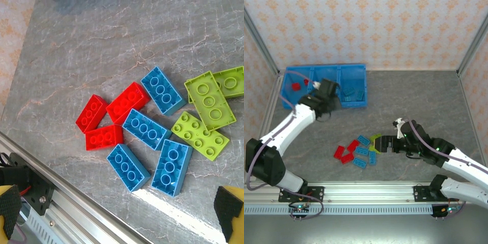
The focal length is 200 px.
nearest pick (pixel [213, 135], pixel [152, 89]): Pixel [213, 135].
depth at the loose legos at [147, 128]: 0.27 m.
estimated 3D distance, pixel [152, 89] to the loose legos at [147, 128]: 0.06 m.
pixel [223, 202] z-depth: 0.09 m.
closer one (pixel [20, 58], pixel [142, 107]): Pixel [142, 107].
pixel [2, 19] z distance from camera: 0.60 m.
